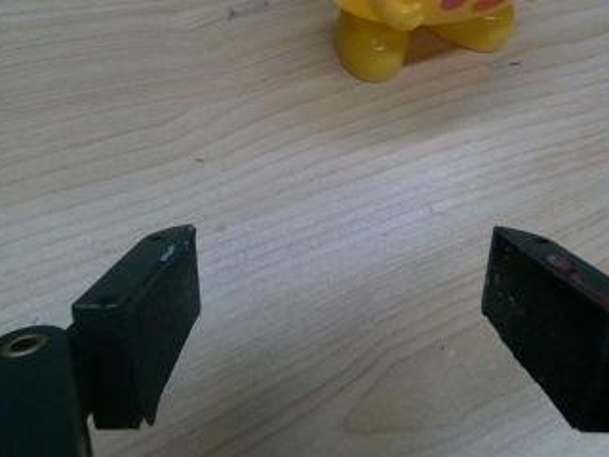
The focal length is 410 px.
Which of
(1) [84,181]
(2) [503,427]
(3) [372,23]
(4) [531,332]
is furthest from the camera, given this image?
(3) [372,23]

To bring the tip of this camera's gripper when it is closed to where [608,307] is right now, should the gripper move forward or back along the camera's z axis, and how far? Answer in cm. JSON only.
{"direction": "back", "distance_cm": 4.8}

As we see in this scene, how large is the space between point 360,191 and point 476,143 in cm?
5.6

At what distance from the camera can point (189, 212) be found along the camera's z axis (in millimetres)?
144

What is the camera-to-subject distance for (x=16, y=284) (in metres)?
0.13

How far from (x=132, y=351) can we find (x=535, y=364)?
0.07m

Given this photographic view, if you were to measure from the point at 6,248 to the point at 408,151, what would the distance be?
14.7 cm

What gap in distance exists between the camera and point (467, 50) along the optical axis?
19.7 cm

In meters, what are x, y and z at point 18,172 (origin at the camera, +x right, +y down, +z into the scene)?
(-0.103, -0.020, 0.146)

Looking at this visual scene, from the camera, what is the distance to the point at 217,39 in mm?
186

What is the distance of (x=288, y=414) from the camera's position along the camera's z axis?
0.12 metres

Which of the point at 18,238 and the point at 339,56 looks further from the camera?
the point at 339,56

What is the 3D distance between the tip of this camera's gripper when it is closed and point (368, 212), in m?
0.04

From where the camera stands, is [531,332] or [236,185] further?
[236,185]

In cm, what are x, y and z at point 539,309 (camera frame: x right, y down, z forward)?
(4.5, 1.6, 7.9)

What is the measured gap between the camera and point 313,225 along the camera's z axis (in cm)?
14.6

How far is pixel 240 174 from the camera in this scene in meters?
0.15

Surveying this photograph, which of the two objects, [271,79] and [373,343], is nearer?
[373,343]

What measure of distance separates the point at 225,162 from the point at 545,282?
0.11 m

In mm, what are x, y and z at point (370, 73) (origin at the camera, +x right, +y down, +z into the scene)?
(28, -67, 177)

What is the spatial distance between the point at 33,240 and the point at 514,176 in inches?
6.98

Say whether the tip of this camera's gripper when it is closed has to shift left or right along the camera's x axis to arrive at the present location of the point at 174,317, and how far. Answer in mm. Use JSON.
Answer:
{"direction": "left", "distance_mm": 36}

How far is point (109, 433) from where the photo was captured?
0.335 ft

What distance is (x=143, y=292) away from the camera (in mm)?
70

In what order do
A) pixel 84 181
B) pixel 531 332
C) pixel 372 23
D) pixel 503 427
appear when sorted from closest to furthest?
1. pixel 531 332
2. pixel 503 427
3. pixel 84 181
4. pixel 372 23

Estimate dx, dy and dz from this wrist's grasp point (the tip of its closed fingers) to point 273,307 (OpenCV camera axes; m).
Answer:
(-0.020, 0.019, 0.019)

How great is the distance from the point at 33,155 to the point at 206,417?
0.11 meters
